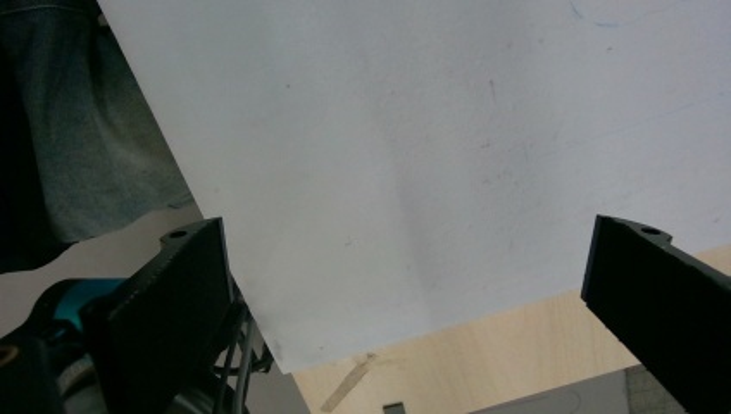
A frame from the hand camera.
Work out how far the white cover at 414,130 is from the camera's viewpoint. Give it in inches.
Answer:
10.7 in.
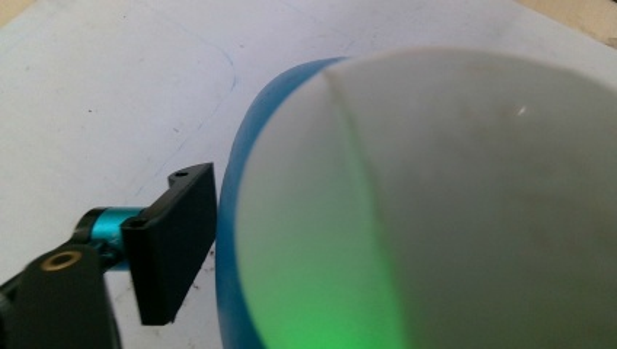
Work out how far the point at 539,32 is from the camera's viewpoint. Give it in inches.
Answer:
10.3 in.
